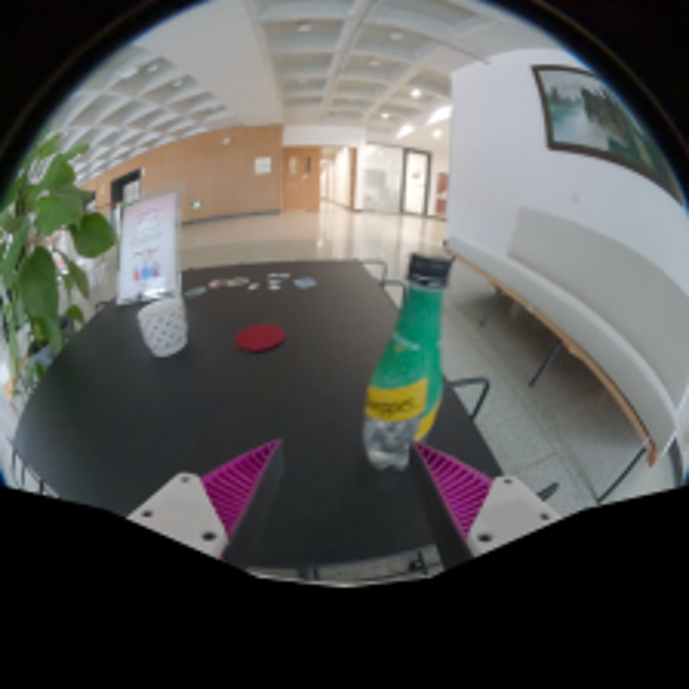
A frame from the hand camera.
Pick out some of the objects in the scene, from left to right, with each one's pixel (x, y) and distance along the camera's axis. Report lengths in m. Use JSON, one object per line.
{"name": "tabletop sign", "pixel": [149, 229], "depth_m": 0.571}
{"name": "white patterned cup", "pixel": [164, 324], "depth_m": 0.373}
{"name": "tabletop sign", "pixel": [262, 164], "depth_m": 5.520}
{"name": "red round coaster", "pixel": [266, 336], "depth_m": 0.474}
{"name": "green plastic bottle", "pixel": [404, 395], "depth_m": 0.202}

